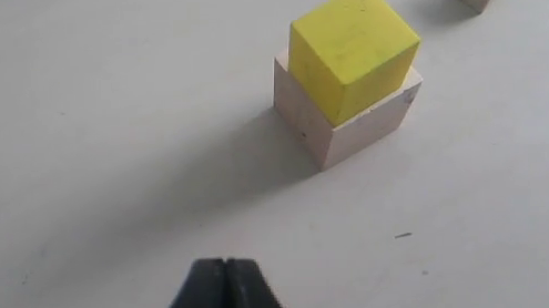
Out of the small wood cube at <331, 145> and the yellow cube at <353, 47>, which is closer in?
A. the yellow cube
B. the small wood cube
A.

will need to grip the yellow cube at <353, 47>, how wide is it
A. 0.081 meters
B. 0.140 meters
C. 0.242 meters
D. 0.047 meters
A.

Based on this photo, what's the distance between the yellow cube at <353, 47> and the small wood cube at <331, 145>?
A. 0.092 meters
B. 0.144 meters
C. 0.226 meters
A.

